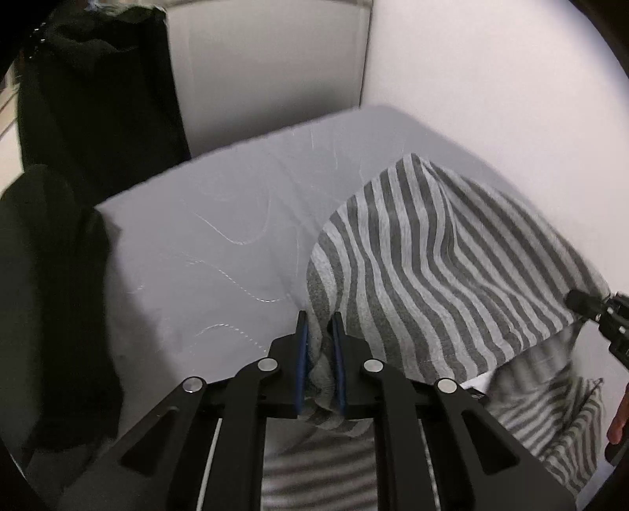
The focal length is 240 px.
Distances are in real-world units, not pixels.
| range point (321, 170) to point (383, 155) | 11.5 cm |
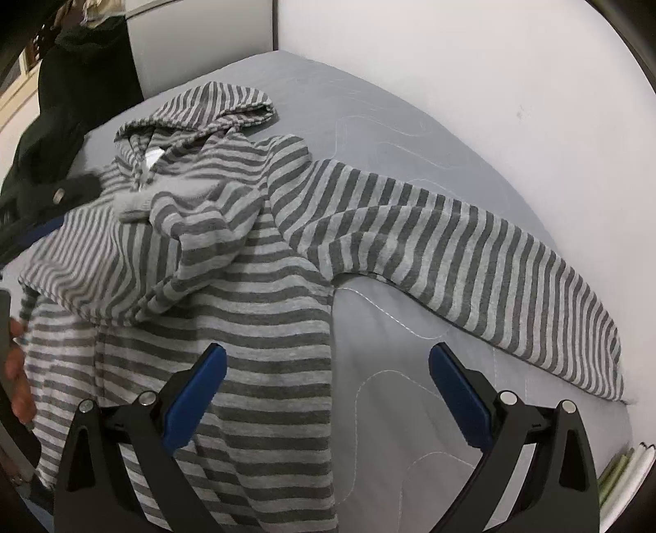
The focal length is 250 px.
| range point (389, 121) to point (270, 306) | 32.1 cm |
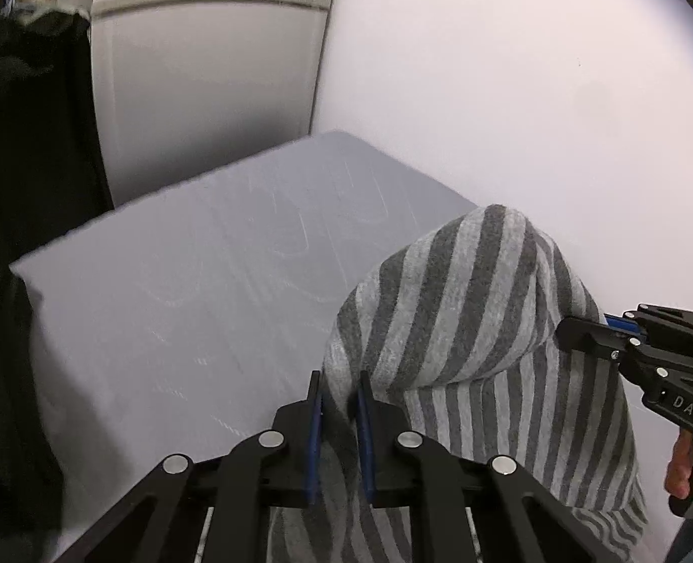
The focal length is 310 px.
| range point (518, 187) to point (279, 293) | 41.2 cm |
